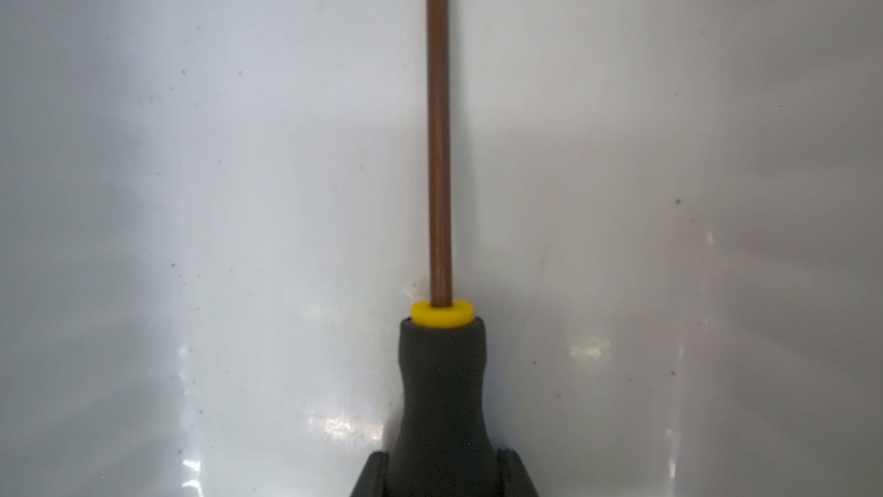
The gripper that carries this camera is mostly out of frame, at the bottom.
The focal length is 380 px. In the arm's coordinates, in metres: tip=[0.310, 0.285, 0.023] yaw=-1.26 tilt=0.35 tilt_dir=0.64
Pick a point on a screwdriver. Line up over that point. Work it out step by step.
Screwdriver: at (438, 388)
Spot straight below the gripper: (451, 471)
Gap right in the image ~ -0.001 m
Gap up in the image ~ 0.026 m
Image right, in the arm's axes = (cos(yaw), sin(yaw)) = (cos(-1.26), sin(-1.26)) = (0.306, -0.952)
Image up, in the arm's axes = (-sin(yaw), cos(yaw)) = (0.952, 0.306)
Move = gap right * image right + gap up * image up = -0.001 * (0.306, -0.952) + 0.026 * (0.952, 0.306) = (0.024, 0.009) m
Goal = tip + move = (0.310, 0.285) + (0.024, 0.009) = (0.334, 0.294) m
Length of the move = sqrt(0.024**2 + 0.009**2) = 0.026 m
Already lined up (within 0.02 m)? 0.026 >= 0.02, so no
